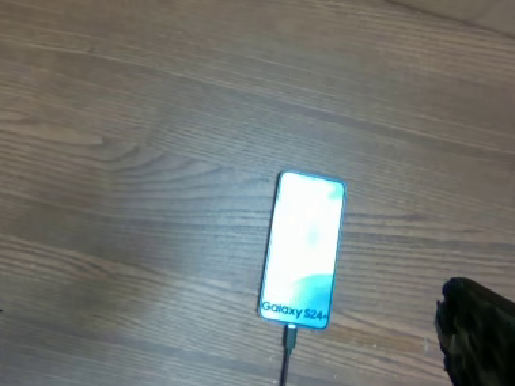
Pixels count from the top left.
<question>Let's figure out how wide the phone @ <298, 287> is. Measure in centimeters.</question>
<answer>~7.3 cm.</answer>
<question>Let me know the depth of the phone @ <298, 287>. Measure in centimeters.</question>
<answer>~46.5 cm.</answer>
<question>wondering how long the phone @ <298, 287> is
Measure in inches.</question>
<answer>~6.2 in.</answer>
